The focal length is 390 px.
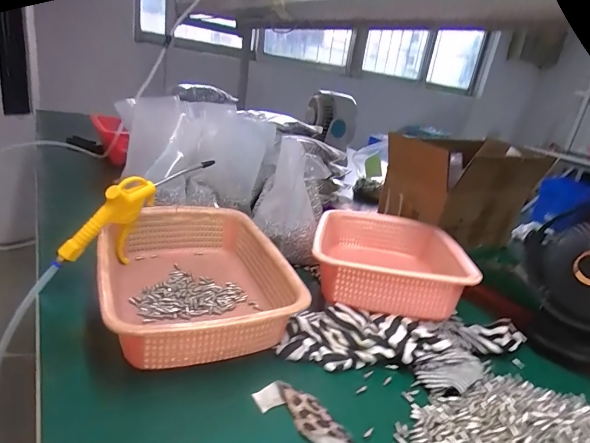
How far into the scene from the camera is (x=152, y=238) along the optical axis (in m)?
0.61

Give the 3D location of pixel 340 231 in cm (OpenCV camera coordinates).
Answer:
(8.5, 1.9, 73.2)

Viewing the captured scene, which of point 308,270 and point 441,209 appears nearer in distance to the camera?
point 308,270

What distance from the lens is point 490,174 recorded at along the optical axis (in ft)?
2.32

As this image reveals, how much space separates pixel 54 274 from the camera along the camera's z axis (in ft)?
1.63

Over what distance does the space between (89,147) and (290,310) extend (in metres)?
1.11

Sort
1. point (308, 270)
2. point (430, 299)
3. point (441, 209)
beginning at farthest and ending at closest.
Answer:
point (441, 209)
point (308, 270)
point (430, 299)

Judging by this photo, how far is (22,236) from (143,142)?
56.55 inches

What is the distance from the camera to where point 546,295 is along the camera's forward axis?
52.5 cm

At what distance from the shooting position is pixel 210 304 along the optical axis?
509mm

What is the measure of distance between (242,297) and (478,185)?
18.87 inches

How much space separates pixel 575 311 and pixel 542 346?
65 mm

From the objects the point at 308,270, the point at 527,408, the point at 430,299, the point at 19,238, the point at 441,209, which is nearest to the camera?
the point at 527,408

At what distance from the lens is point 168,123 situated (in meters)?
0.94

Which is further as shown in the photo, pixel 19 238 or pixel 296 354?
pixel 19 238

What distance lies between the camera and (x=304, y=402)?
0.39 meters

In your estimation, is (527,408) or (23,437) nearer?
(527,408)

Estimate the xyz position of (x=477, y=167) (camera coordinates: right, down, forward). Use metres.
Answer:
(0.322, -0.095, 0.683)

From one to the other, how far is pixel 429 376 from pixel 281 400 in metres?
0.17

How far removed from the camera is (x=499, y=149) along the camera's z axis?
2.959ft

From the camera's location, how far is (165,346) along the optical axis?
0.37 meters

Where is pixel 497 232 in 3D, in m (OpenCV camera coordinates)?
(0.452, 0.023, 0.865)

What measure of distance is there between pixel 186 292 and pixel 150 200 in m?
0.14
